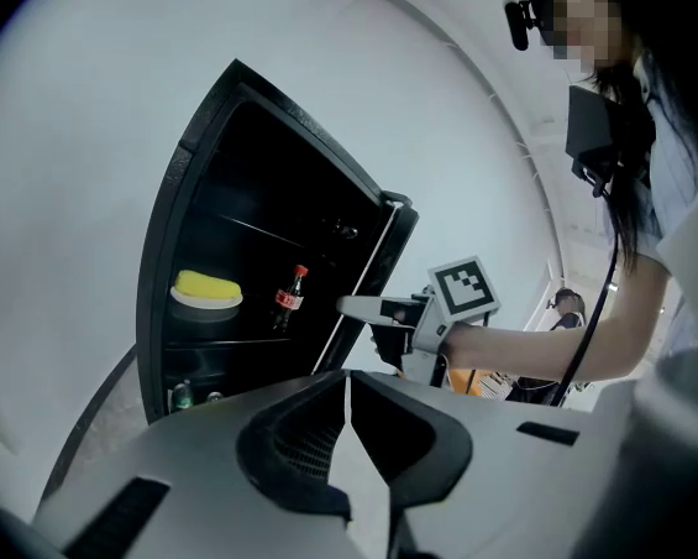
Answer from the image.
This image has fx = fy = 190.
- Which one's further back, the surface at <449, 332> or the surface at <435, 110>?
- The surface at <435, 110>
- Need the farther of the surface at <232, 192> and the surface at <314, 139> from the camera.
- The surface at <232, 192>
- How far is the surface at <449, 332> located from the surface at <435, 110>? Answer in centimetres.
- About 132.0cm
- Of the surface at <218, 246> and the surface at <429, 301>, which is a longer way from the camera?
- The surface at <218, 246>
